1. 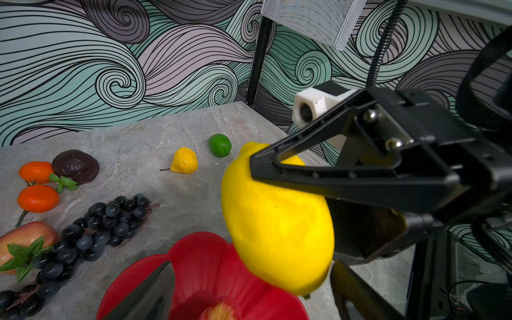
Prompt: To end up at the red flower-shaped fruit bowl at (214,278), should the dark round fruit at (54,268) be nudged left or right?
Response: right

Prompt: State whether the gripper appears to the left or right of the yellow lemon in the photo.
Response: left

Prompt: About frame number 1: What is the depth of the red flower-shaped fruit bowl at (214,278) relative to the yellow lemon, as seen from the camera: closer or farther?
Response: farther

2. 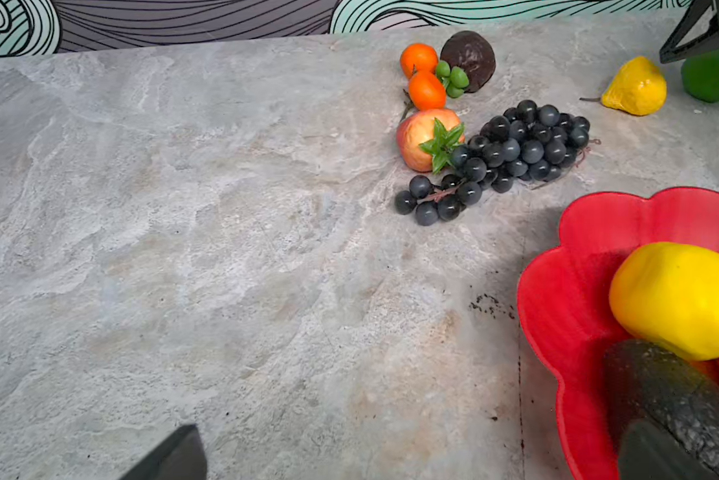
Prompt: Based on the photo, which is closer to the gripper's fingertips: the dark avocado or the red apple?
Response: dark avocado

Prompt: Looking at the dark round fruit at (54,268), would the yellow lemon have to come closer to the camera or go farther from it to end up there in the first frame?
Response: farther

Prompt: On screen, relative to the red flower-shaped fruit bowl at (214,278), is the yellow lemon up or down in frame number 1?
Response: up

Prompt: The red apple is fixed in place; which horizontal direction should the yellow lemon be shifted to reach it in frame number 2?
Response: left

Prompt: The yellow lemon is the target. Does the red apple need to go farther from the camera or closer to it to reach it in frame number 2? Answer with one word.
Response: closer

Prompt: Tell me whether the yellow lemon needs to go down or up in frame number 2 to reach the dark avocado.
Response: down

